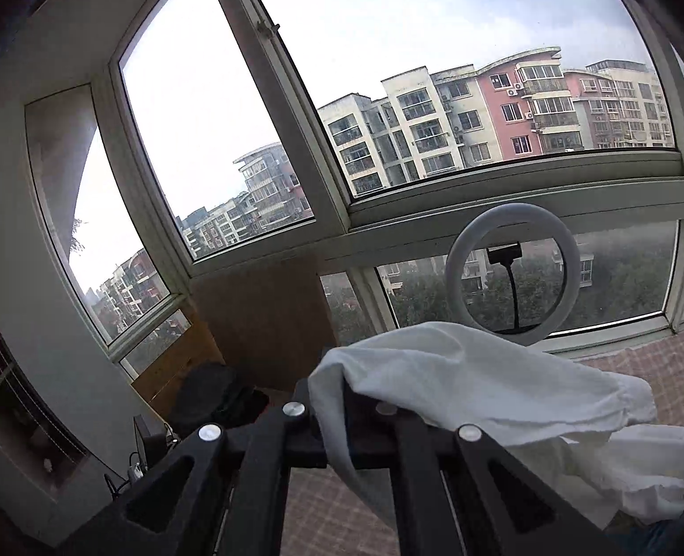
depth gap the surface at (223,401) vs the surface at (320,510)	0.22 m.
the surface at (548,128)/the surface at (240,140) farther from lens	The surface at (240,140).
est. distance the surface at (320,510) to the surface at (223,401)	0.39 m.
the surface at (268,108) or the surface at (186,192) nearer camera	The surface at (268,108).
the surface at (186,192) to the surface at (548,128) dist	1.03 m.
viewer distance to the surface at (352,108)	0.50 m.
